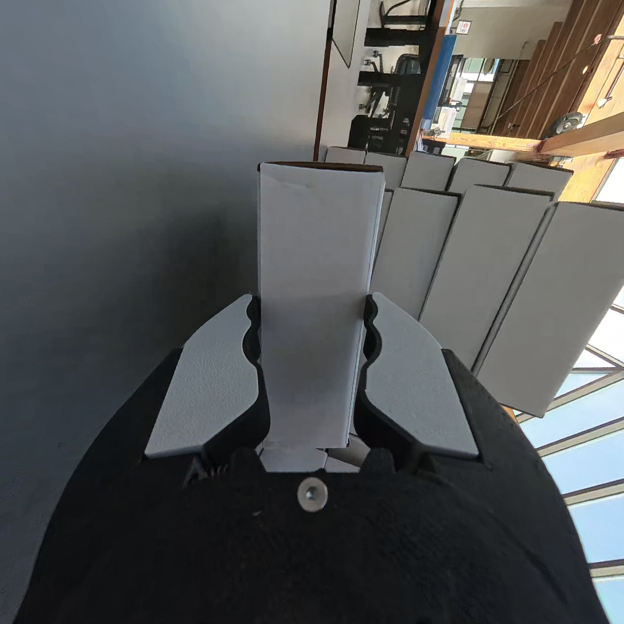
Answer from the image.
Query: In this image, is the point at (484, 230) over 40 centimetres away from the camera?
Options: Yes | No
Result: No
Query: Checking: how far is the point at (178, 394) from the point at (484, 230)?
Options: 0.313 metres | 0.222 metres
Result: 0.222 metres
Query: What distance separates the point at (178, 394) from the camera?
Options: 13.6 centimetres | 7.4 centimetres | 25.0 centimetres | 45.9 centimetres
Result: 7.4 centimetres
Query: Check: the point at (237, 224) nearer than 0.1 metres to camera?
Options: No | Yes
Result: No
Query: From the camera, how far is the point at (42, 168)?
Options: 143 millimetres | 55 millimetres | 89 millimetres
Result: 89 millimetres
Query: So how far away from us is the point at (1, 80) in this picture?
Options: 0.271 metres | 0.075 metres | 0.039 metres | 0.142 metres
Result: 0.075 metres
